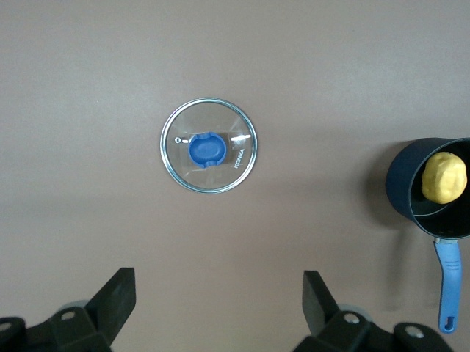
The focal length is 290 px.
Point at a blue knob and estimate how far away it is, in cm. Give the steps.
Pixel: (208, 147)
Endpoints: (188, 153), (226, 146)
Size in the image = √((226 - 188)² + (153 - 146)²) = 39 px
True size ≈ 6.2 cm
Distance = focal length · true size / size in the image = 290 · 6.2 / 39 = 46.1 cm
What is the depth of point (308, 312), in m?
0.141
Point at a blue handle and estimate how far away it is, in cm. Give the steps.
Pixel: (448, 251)
Endpoints: (447, 241), (451, 332)
Size in the image = √((451 - 447)² + (332 - 241)²) = 91 px
True size ≈ 15.5 cm
Distance = focal length · true size / size in the image = 290 · 15.5 / 91 = 49.4 cm
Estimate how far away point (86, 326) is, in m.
0.097
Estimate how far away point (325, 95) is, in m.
0.504
